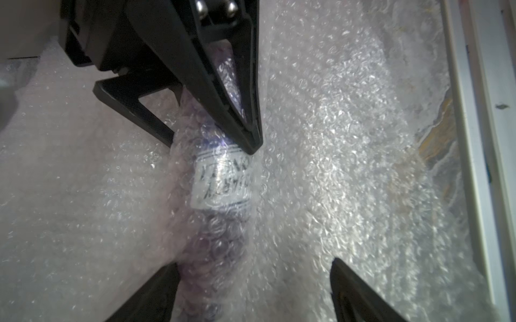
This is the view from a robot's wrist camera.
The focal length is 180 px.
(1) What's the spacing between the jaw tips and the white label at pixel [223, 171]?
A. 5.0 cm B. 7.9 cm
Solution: A
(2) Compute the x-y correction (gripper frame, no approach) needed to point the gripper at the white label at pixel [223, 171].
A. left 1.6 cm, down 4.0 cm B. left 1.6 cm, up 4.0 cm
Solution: B
